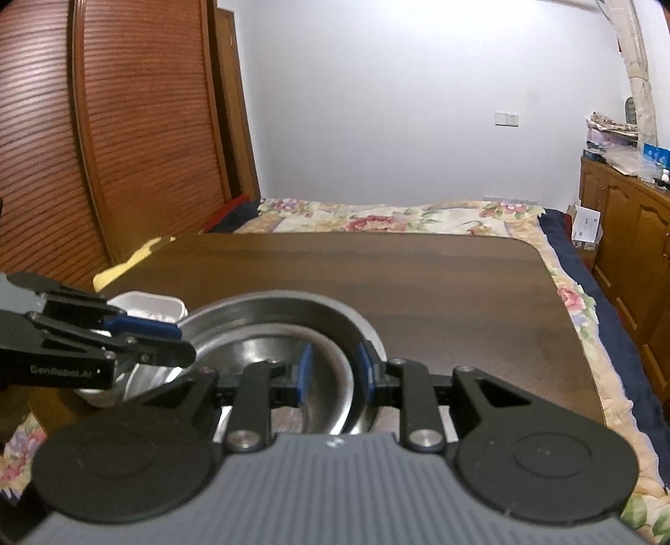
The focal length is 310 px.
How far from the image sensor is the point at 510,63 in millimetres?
1391

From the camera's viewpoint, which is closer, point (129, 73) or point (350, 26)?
point (129, 73)

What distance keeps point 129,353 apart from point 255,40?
2545 millimetres

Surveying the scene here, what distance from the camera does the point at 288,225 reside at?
1.317 metres

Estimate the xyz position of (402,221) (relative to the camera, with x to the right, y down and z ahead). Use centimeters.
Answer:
(26.5, -23.2, 126.3)

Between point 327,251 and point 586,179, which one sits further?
point 586,179

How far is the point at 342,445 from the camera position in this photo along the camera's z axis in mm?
55

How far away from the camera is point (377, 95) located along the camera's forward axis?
70.94 inches

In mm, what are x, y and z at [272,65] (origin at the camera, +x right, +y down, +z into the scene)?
(-496, -1576, 1882)

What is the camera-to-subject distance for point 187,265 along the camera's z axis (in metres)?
0.453

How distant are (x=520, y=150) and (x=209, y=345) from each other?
2.141 m

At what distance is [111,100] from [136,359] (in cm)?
107.9

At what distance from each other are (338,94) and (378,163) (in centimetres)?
56.9

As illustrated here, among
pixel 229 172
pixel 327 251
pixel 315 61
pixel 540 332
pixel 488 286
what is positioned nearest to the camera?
pixel 540 332

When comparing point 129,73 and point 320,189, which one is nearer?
point 129,73

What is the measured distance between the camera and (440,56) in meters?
1.534

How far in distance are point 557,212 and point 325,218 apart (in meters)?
1.065

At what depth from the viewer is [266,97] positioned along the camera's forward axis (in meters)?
2.031

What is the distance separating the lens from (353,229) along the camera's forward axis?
1.235 meters

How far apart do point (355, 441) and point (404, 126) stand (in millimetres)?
2119

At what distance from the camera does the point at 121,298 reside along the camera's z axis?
31.2 centimetres

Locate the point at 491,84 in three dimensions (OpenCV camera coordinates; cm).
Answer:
(97.4, -122.4, 151.8)

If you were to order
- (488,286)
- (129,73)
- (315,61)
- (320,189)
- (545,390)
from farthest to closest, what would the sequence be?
(320,189)
(315,61)
(129,73)
(488,286)
(545,390)
